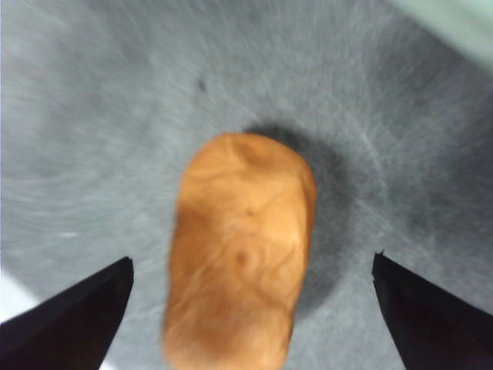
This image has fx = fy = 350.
(1) The orange-brown potato at (x=240, y=247) — depth? Roughly is fine.
Solution: 5 inches.
